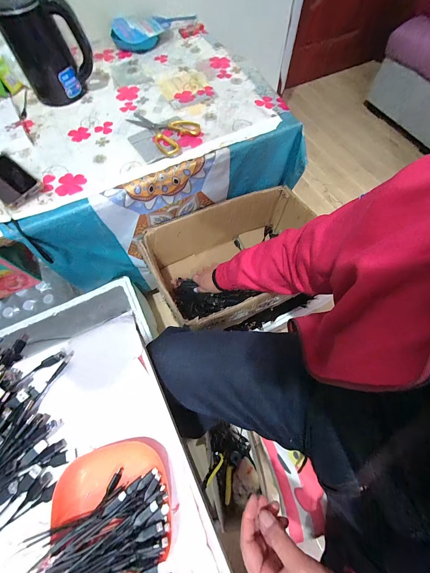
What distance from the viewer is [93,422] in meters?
0.348

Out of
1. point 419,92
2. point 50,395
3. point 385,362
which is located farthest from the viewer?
point 419,92

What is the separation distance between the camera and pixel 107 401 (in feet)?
1.180

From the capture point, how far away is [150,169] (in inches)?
20.33

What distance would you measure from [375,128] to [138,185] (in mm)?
1419

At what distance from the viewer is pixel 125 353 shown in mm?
382

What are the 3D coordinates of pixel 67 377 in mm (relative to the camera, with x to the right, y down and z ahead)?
(-229, 141, 373)

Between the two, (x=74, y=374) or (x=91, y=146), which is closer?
(x=74, y=374)

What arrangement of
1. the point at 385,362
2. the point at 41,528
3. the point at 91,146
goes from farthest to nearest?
1. the point at 91,146
2. the point at 41,528
3. the point at 385,362

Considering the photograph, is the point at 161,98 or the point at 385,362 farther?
the point at 161,98

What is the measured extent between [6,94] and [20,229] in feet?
1.476

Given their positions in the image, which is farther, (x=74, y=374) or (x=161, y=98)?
(x=161, y=98)

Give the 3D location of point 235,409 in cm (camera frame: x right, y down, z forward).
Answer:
(3.4, 20.7, 40.4)

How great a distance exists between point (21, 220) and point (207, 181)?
39.8cm

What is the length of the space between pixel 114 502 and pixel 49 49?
2.824 ft

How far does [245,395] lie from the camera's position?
0.403 meters

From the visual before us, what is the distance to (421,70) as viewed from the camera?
1049 mm

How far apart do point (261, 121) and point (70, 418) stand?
70.7cm

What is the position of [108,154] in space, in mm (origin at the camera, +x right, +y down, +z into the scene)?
(-238, -296, 539)

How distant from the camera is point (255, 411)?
0.411 metres

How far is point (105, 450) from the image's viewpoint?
1.086 ft

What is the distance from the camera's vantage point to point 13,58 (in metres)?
0.558

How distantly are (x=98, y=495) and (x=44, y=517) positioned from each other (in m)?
0.068
